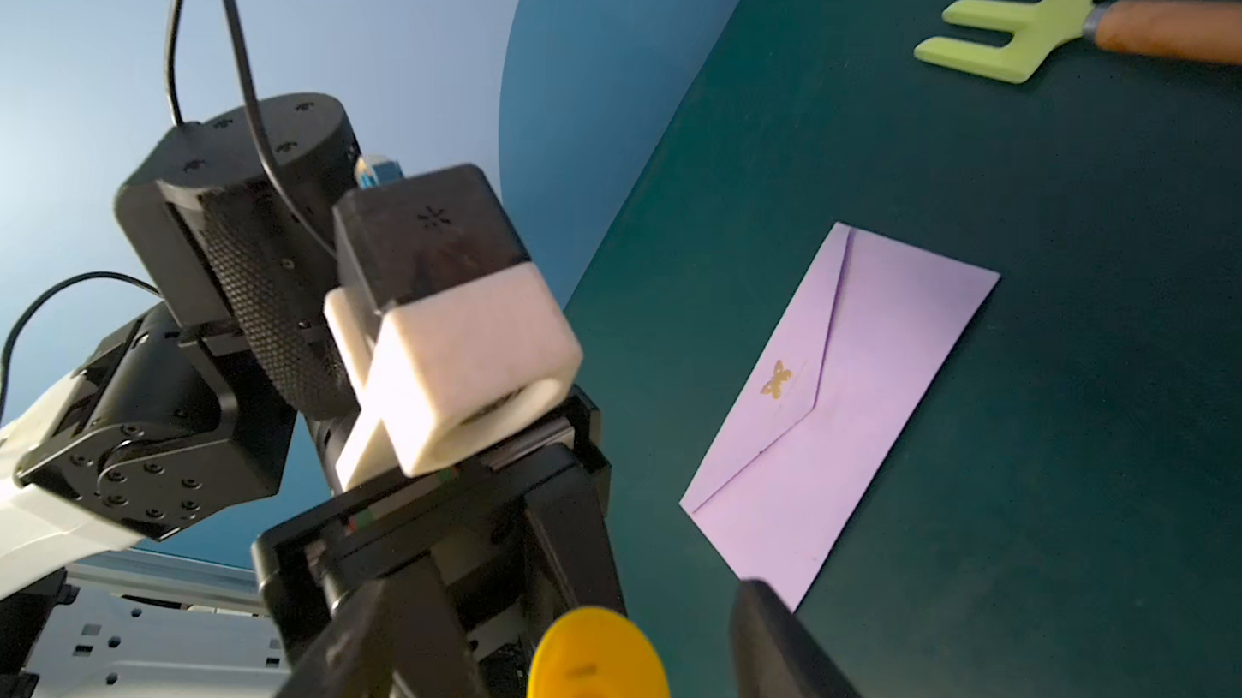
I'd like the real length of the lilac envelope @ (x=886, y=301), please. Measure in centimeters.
About 21.9 centimeters.

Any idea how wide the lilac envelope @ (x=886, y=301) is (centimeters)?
About 10.2 centimeters.

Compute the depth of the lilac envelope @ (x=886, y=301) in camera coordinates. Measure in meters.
About 0.353 meters.

